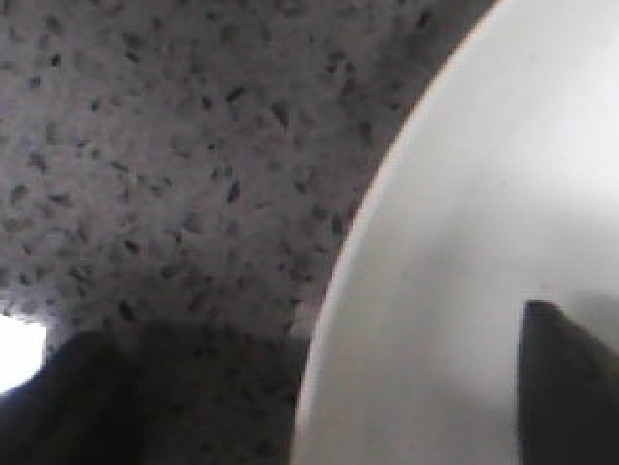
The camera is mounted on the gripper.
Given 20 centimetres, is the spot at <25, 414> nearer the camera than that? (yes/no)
Yes

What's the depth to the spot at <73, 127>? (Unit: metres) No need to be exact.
Approx. 0.13 metres

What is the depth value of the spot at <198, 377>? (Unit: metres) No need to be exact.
Approx. 0.13 metres

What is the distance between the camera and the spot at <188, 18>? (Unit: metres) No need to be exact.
Approx. 0.13 metres

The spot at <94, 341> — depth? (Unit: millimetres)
Approx. 121 millimetres

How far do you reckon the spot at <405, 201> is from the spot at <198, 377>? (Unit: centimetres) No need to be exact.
Approx. 4 centimetres

